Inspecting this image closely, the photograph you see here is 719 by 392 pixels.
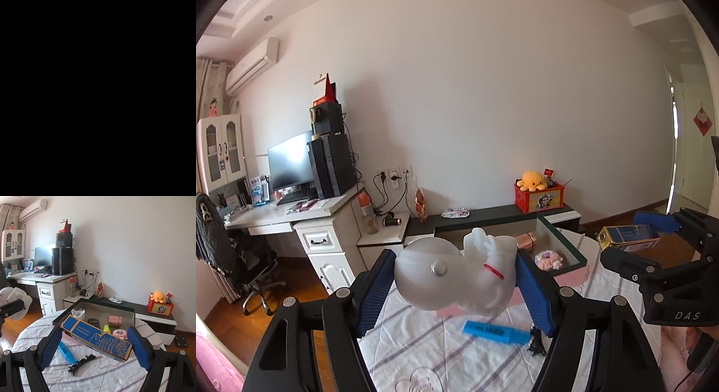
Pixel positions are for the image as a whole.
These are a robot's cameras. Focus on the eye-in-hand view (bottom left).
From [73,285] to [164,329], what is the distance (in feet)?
4.195

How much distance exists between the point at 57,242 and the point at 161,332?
170.0cm

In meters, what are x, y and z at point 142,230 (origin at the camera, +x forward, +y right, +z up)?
(1.054, 0.584, 0.832)

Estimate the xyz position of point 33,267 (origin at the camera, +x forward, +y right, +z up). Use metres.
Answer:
(1.732, -1.284, 0.557)

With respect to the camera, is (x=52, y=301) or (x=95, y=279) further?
(x=95, y=279)

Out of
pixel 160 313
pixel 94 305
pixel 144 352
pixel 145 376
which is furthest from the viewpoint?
pixel 160 313

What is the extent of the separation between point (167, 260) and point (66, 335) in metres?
1.398

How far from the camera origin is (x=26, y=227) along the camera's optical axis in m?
1.575

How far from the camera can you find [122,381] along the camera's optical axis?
0.606ft

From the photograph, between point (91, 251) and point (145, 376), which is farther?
point (91, 251)

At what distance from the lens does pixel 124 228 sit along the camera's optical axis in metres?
1.119

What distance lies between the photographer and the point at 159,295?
42.06 inches

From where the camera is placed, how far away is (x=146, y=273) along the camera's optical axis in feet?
3.999

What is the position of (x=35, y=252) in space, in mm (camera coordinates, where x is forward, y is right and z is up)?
(1478, -1110, 767)

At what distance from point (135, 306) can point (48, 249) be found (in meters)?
1.549

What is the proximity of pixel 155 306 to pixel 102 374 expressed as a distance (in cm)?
113.1

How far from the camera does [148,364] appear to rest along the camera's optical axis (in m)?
0.054

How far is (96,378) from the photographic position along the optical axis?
0.198m

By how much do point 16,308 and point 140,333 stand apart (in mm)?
416

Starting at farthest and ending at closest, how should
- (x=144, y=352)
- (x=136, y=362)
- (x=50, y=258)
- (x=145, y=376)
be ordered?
(x=50, y=258) → (x=136, y=362) → (x=145, y=376) → (x=144, y=352)

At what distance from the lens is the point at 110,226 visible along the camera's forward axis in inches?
45.84

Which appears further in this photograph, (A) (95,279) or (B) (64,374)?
(A) (95,279)

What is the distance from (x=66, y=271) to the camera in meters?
1.305
